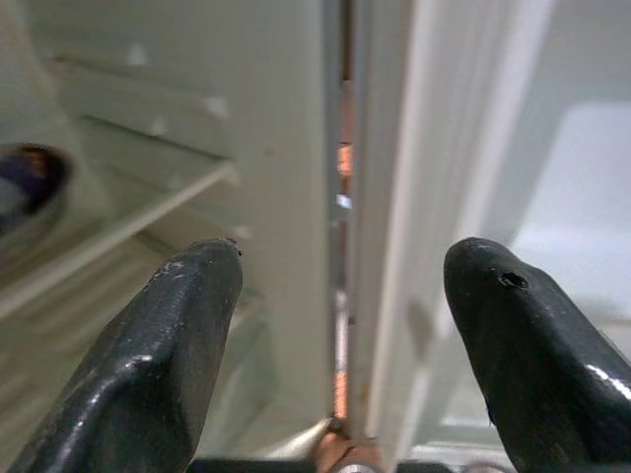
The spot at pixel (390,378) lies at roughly 42.9 centimeters from the camera.
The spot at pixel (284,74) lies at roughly 25.6 centimeters from the camera.
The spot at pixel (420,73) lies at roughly 20.9 centimeters from the camera.
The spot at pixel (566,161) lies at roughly 22.8 centimeters from the camera.
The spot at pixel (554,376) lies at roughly 6.1 centimeters from the camera.
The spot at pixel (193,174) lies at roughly 37.1 centimeters from the camera.
